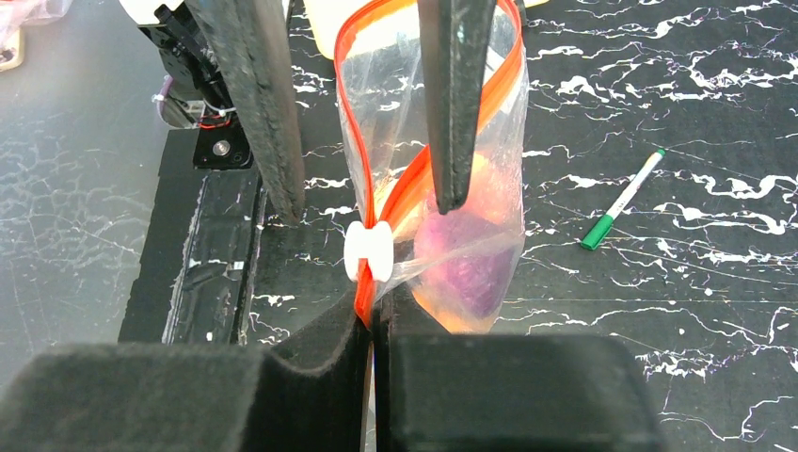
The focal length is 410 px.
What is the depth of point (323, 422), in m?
0.056
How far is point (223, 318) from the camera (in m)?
0.409
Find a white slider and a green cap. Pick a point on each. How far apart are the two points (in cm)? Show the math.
White slider: pixel (367, 252), depth ≈ 10.7 cm
Green cap: pixel (597, 233), depth ≈ 40.1 cm
Offset in the image plane ≈ 20.3 cm
Depth offset = 40.1 - 10.7 = 29.4 cm
Distance = √(offset in the image plane² + depth offset²) = √(20.3² + 29.4²) = 35.7 cm
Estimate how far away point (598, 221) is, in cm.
40.7
